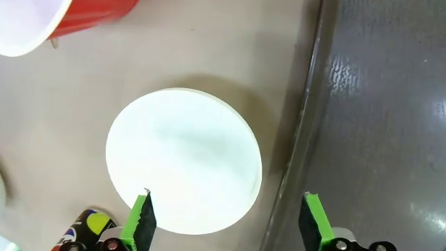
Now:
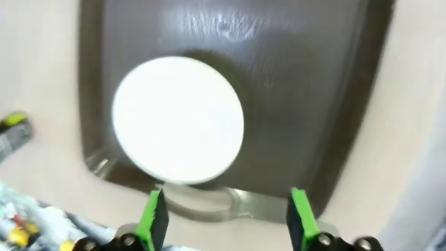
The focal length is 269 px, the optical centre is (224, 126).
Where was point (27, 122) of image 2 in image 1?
[114, 224]
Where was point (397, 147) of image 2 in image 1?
out of view
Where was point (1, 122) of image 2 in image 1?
[82, 231]
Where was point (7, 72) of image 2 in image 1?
[78, 159]
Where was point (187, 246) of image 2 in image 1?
out of view
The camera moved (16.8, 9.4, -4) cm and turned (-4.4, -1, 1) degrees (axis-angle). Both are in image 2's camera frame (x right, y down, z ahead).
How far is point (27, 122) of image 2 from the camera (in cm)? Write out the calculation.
In image 1: (114, 224)
Lens distortion: too large to triangulate
Depth by eye ≈ 31.4 cm
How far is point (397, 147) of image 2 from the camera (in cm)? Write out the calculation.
In image 1: out of view, so can't triangulate
Depth by eye ≈ 25.9 cm
